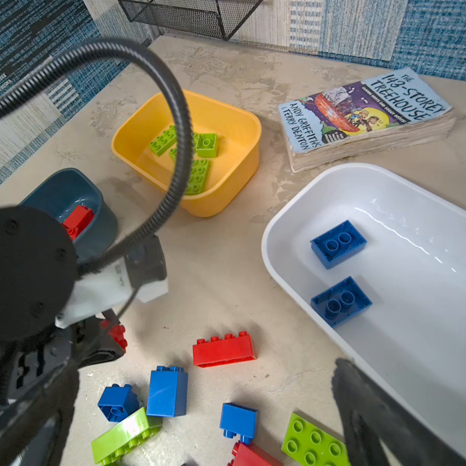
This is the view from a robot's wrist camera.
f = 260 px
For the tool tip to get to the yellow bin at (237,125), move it 0.047 meters to the right, 0.042 meters up and 0.386 meters forward.
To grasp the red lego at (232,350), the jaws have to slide right.
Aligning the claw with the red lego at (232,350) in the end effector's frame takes 0.027 meters to the right and 0.146 meters down.
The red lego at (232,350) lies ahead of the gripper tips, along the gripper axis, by 0.138 meters.
